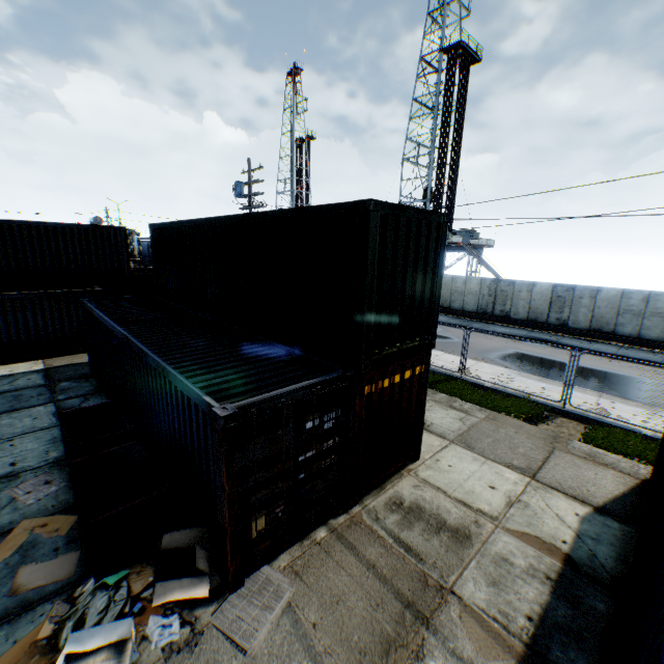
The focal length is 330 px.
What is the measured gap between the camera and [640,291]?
19656mm

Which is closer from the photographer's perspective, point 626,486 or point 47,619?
point 47,619

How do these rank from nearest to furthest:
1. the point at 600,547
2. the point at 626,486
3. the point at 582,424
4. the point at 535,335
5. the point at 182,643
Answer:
the point at 182,643 → the point at 600,547 → the point at 626,486 → the point at 582,424 → the point at 535,335

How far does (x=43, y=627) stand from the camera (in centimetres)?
458

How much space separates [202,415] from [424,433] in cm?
694

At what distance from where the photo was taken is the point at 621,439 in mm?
9898

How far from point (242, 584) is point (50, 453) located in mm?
6509

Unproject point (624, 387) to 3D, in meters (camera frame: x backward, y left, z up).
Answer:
(-14.34, -12.61, -2.40)

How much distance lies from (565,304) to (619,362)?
5.88 meters

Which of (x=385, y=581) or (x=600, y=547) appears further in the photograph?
(x=600, y=547)

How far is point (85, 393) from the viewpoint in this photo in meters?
11.7

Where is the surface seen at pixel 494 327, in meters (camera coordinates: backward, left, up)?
(-24.48, -11.97, 0.34)

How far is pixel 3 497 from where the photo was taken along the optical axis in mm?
6863

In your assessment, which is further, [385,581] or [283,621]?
[385,581]

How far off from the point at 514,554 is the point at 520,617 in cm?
116

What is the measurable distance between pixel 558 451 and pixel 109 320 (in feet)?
43.1

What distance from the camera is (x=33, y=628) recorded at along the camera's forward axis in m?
4.57

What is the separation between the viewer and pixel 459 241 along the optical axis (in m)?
36.0

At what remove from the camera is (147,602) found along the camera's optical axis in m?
4.95

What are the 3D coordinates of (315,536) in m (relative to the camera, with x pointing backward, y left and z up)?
(-6.16, 0.30, -3.80)

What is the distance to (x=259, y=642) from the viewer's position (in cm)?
448

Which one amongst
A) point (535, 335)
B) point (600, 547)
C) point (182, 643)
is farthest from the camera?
point (535, 335)

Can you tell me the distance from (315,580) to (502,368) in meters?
13.4
